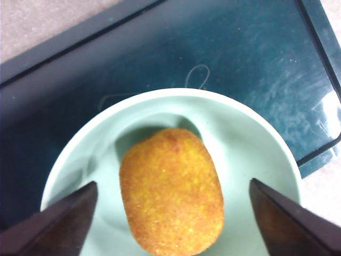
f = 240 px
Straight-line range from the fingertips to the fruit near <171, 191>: 0.4 cm.
